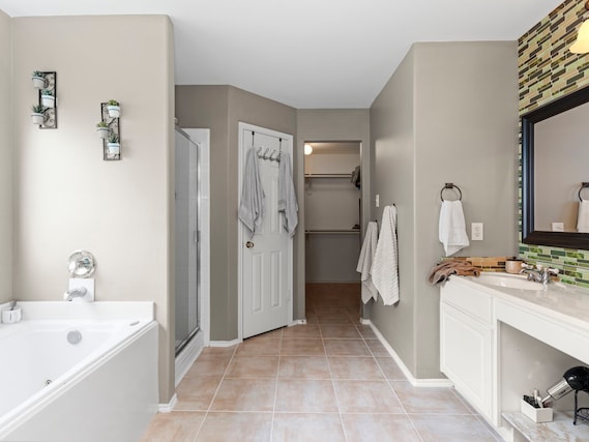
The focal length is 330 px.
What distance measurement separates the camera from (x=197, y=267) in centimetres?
308

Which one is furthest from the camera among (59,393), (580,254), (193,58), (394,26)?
(193,58)

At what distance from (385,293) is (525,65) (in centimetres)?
189

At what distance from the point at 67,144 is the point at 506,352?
2721 millimetres

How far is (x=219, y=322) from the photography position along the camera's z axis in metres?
3.13

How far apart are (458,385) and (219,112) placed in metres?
2.86

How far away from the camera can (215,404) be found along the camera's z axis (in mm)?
2116

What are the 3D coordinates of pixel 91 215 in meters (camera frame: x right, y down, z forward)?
(-1.24, -0.03, 2.02)

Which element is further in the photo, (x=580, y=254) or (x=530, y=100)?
(x=530, y=100)

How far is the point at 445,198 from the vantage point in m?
2.35

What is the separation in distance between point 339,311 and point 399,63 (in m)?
2.91

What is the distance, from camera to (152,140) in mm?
2023

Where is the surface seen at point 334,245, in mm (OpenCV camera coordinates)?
(692, 428, 5761)

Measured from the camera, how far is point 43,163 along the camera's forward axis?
2.01 meters

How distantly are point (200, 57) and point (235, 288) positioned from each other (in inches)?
79.3

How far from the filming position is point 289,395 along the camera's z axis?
2218 millimetres

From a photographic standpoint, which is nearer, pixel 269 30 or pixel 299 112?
pixel 269 30

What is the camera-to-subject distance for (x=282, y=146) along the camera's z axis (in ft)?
11.9

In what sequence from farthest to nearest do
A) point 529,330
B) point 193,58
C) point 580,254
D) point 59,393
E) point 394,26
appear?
point 193,58 > point 394,26 > point 580,254 > point 529,330 > point 59,393

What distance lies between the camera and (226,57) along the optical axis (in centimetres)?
261

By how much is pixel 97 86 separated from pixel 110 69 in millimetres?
127

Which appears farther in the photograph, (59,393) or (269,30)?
(269,30)

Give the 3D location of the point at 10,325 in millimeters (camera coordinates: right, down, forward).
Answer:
(-1612, 594, 1873)
